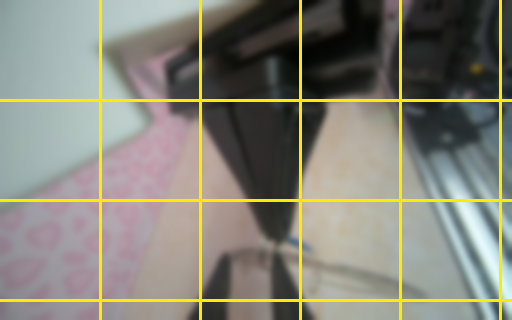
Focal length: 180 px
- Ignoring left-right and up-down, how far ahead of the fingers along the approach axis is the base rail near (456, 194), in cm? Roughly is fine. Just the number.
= 15
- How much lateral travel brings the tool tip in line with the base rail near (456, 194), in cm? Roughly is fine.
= right: 31
